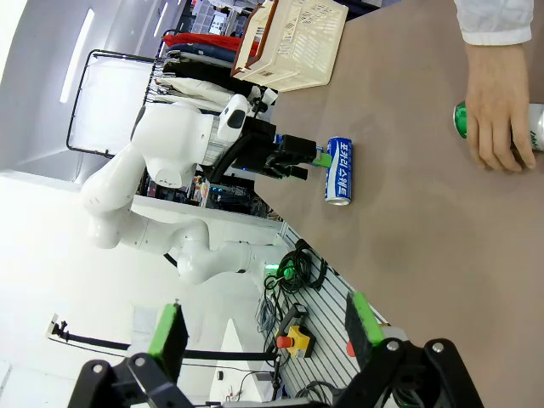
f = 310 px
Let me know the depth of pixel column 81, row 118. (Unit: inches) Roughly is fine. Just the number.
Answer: 92
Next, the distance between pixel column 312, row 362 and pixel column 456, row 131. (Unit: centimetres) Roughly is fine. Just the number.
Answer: 76
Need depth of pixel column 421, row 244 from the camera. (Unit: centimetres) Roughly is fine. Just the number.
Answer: 41
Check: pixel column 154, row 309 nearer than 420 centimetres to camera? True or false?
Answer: true
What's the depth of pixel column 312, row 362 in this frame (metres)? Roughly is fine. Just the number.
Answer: 0.85
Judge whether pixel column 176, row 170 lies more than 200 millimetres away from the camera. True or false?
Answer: true
